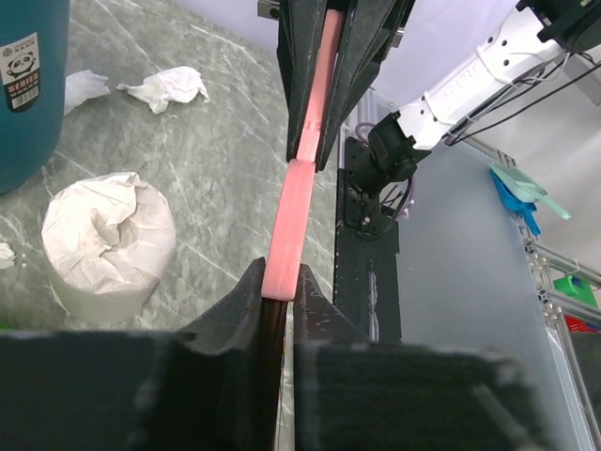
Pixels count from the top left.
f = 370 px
Input: Which way, left or right, is the correct direction to pan the camera to centre the white tissue roll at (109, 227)?
Output: left
Input: To lose sight of the white tissue roll as quickly as possible by panning, which way should the camera go, left or right?
Output: right
